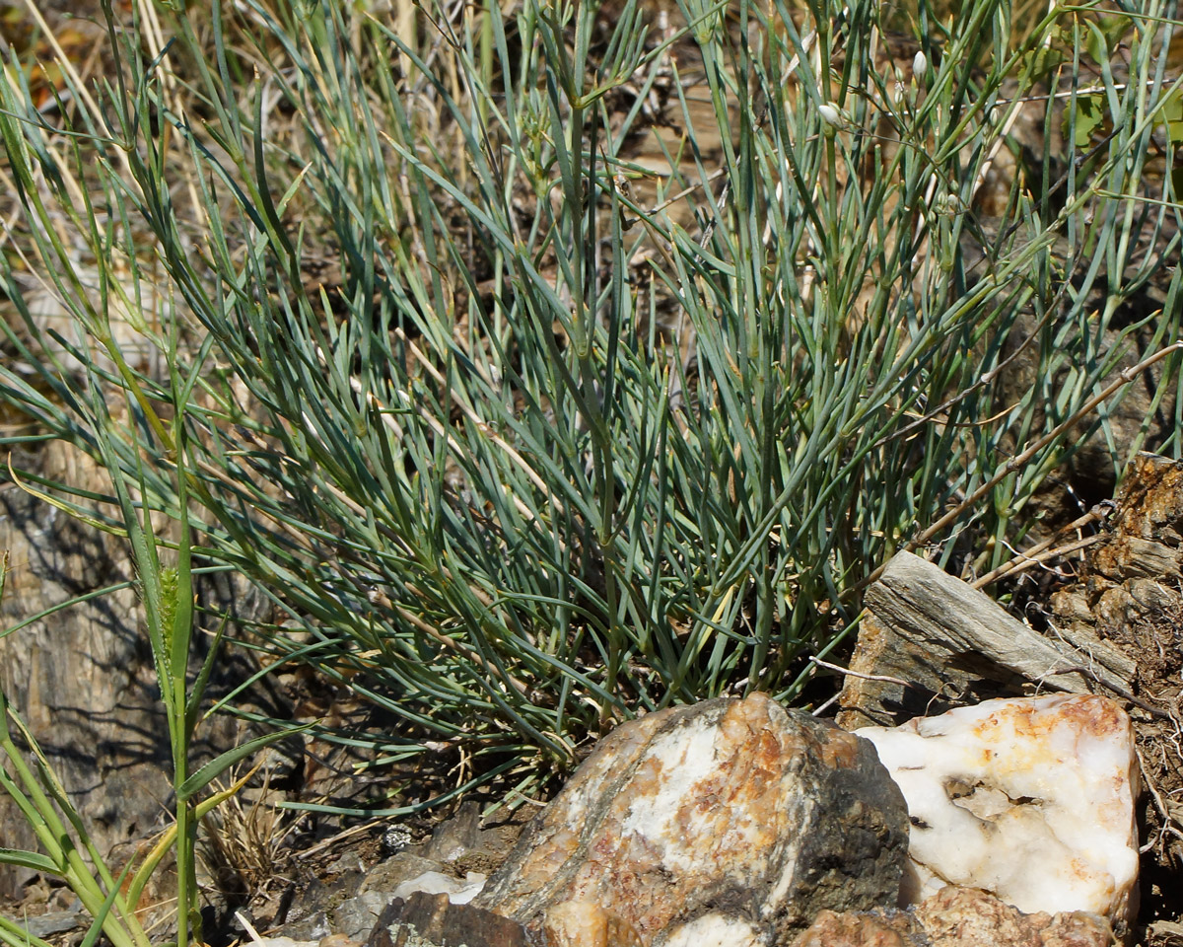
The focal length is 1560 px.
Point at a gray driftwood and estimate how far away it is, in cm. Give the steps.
Location: (957, 650)
Opposite edges: (858, 645), (1132, 664)
Span in the image = sqrt((1132 - 858)^2 + (664 - 645)^2) = 275 px
True span ≈ 9.2 cm
Distance = focal length * true span / span in the image = 1560 * 9.2 / 275 = 52.2 cm
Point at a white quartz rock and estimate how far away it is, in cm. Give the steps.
Location: (1022, 801)
Opposite edges: (859, 735), (1136, 837)
Span in the image = sqrt((1136 - 859)^2 + (837 - 735)^2) = 295 px
True span ≈ 8.8 cm
Distance = focal length * true span / span in the image = 1560 * 8.8 / 295 = 46.5 cm
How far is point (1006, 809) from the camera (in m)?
0.470
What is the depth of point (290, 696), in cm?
68.8
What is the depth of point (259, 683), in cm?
68.8
